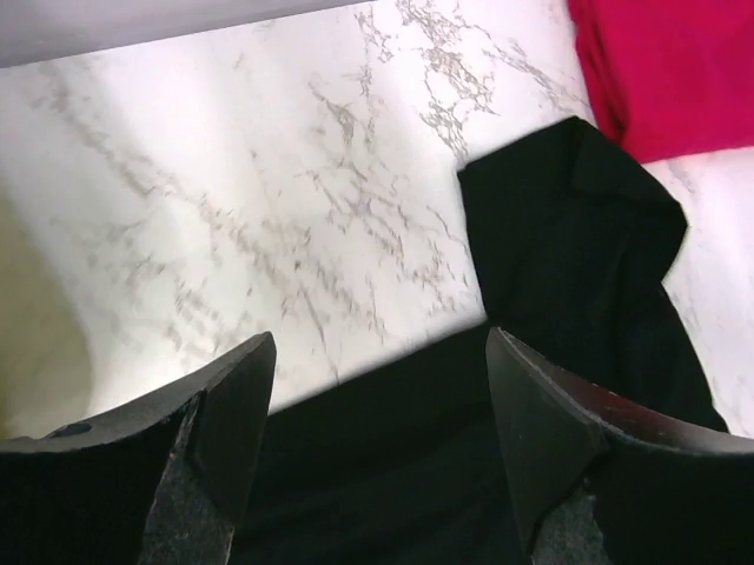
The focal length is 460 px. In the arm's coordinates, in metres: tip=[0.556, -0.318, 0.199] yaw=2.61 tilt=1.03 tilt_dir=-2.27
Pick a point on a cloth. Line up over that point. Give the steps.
Cloth: pixel (668, 65)
Spot straight below the gripper: (314, 343)
Gap right in the picture ~ 0.286 m
Gap up in the picture ~ 0.230 m
Picture right, in the arm's axes = (cos(yaw), sin(yaw)) = (cos(2.61), sin(2.61)) = (-0.862, 0.507)
Picture up, in the arm's axes = (-sin(yaw), cos(yaw)) = (-0.507, -0.862)
Move = gap right * picture right + gap up * picture up = 0.286 * (-0.862, 0.507) + 0.230 * (-0.507, -0.862) = (-0.363, -0.053) m
New position = tip + move = (0.556, -0.318) + (-0.363, -0.053) = (0.193, -0.371) m
Distance to move = sqrt((-0.363)**2 + (-0.053)**2) = 0.367 m
Already lined up (within 0.02 m)? 0.367 >= 0.02, so no
